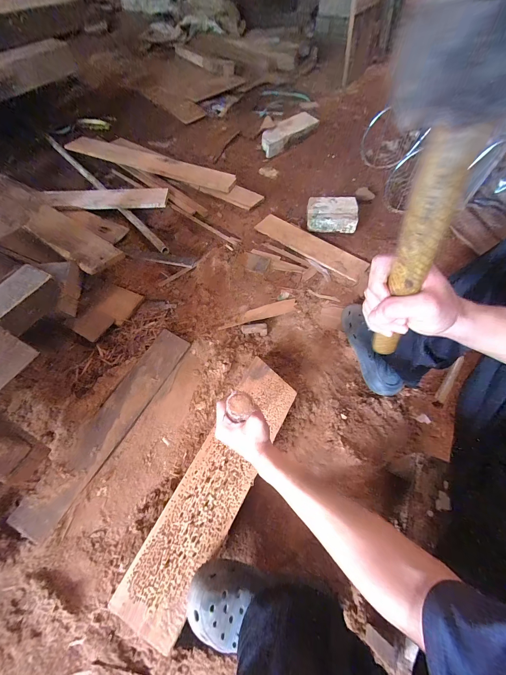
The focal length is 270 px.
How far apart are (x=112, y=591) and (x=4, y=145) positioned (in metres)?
1.66

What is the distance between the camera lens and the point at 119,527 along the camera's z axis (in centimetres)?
52.6

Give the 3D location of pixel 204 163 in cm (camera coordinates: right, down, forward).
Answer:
(-21.9, -78.6, 121.1)

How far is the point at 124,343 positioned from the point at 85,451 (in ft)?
0.88

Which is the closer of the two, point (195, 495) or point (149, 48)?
point (195, 495)

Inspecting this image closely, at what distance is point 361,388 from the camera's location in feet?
2.33

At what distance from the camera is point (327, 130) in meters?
1.48

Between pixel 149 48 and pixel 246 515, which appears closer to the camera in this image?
pixel 246 515

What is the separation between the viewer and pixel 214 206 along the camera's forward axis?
1.03m

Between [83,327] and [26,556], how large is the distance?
0.49 meters

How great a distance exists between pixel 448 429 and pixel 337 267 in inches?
21.65

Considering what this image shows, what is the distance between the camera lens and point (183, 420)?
0.63 metres

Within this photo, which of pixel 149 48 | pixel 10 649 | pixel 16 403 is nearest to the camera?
pixel 10 649

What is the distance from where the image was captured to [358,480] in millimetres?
576

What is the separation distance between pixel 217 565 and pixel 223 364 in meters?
0.39

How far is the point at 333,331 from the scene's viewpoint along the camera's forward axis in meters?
0.78

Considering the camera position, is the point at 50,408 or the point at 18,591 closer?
the point at 18,591

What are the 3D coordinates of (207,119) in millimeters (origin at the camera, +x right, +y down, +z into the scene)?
(-230, -1094, 1345)

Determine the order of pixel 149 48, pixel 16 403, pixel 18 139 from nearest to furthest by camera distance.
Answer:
pixel 16 403, pixel 18 139, pixel 149 48

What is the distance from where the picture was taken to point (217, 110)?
4.776 feet

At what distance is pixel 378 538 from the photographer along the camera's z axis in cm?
28.3

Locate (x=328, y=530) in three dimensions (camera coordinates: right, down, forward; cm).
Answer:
(8.8, 22.3, 31.0)

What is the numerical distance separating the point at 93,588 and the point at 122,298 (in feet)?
2.14
